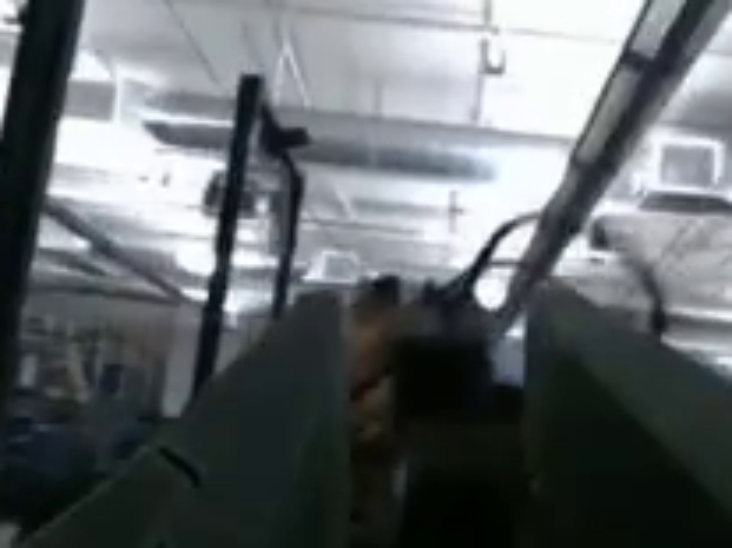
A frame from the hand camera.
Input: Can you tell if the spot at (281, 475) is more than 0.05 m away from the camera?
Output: Yes
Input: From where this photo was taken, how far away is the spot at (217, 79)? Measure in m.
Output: 3.70 m
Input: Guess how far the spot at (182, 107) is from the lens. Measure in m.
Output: 3.93 m
